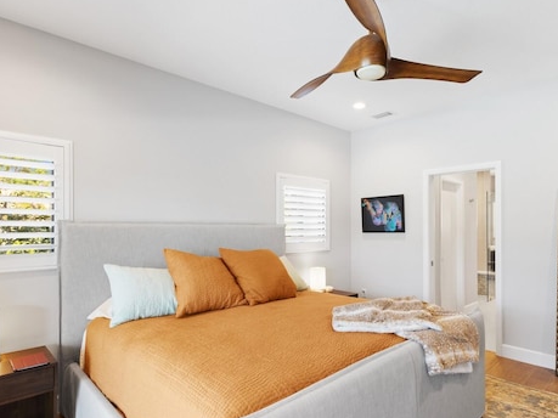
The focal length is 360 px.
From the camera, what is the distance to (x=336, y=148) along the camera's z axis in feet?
16.0

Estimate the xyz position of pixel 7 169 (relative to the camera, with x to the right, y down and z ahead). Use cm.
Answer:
(-181, -26, 258)

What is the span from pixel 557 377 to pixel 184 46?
166 inches

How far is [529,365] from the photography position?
323 cm

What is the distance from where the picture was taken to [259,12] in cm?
238

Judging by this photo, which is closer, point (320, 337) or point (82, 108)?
point (320, 337)

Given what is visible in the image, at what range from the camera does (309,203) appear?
452 cm

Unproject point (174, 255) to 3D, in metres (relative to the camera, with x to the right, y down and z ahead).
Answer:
(-0.81, 0.37, 2.86)

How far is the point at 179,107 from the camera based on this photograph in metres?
3.41

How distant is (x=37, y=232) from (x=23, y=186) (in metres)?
0.33

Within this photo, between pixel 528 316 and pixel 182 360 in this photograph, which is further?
pixel 528 316

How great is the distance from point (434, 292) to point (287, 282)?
2174mm

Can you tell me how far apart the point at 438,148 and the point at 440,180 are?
1.53 feet

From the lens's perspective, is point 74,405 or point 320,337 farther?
point 74,405

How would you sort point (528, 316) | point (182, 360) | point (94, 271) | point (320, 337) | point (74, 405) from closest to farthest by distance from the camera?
point (182, 360) → point (320, 337) → point (74, 405) → point (94, 271) → point (528, 316)

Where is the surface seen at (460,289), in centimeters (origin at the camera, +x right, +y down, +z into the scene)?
(267, 119, 502)

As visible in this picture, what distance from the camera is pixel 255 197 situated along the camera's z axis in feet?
13.0

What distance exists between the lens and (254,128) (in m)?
3.99

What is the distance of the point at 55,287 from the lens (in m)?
2.69

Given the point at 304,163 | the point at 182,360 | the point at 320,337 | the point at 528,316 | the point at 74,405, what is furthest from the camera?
the point at 304,163

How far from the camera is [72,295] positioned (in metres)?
2.66

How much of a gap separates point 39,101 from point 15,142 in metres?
0.34

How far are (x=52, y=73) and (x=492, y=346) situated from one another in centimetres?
490
